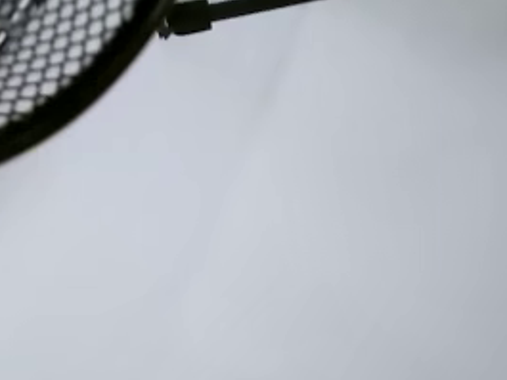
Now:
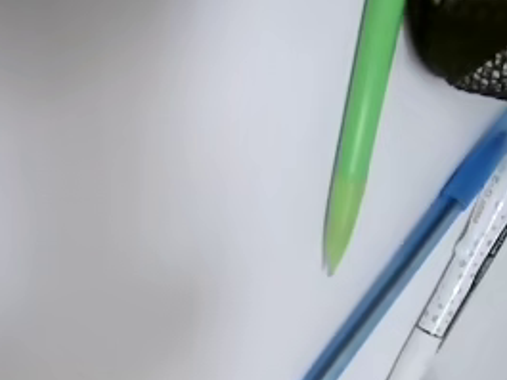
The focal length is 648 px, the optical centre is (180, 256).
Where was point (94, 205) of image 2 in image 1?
out of view
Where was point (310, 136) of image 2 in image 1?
out of view
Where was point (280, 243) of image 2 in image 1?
out of view
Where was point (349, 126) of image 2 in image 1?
out of view
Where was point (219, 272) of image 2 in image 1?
out of view
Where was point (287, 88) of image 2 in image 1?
out of view
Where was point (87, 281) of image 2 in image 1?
out of view
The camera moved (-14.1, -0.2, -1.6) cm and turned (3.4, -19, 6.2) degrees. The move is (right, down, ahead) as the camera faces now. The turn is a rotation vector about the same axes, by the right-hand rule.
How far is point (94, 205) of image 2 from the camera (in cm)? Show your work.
Same point in image 1: out of view, so can't triangulate
Depth by eye ≈ 11.0 cm
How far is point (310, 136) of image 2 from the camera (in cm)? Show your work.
Same point in image 1: out of view, so can't triangulate
Depth by eye ≈ 14.7 cm
